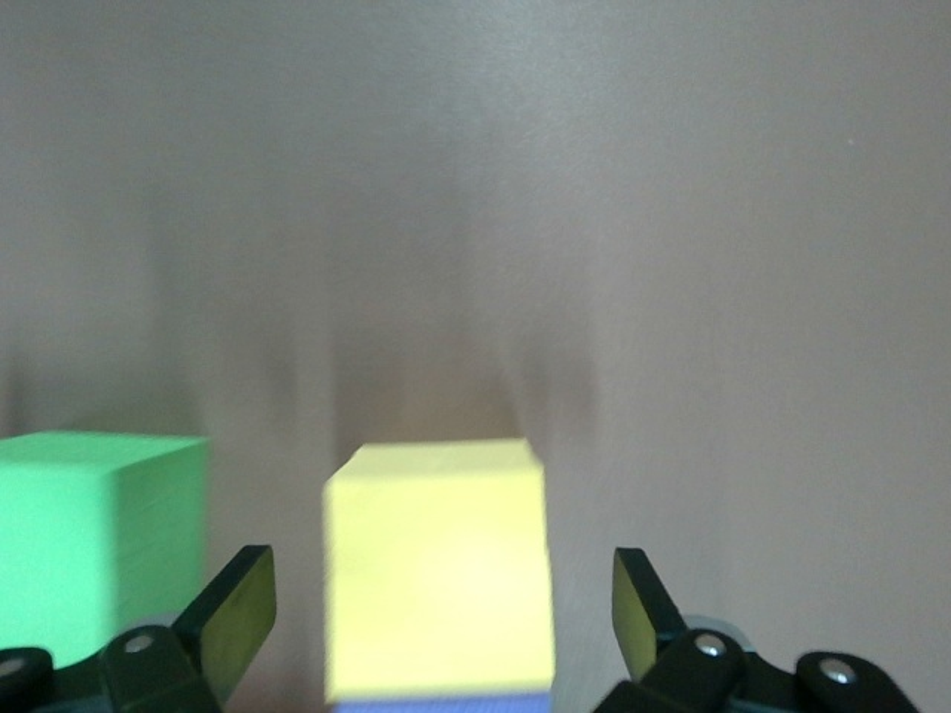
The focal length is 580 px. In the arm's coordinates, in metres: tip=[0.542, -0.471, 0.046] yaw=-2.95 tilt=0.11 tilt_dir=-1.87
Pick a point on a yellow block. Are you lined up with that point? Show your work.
Yellow block: pixel (437, 565)
Spot straight below the gripper: (444, 580)
Gap right in the picture: about -0.002 m
Gap up in the picture: about 0.007 m
Picture right, in the arm's axes = (cos(yaw), sin(yaw)) = (cos(-2.95), sin(-2.95)) = (-0.982, -0.190)
Picture up, in the arm's axes = (-sin(yaw), cos(yaw)) = (0.190, -0.982)
Move = gap right * picture right + gap up * picture up = -0.002 * (-0.982, -0.190) + 0.007 * (0.190, -0.982) = (0.003, -0.006) m
New position = tip + move = (0.542, -0.471) + (0.003, -0.006) = (0.545, -0.477) m
Distance to move = sqrt(0.003^2 + (-0.006)^2) = 0.007 m
Lined up (within 0.02 m)? 0.007 < 0.02, so yes
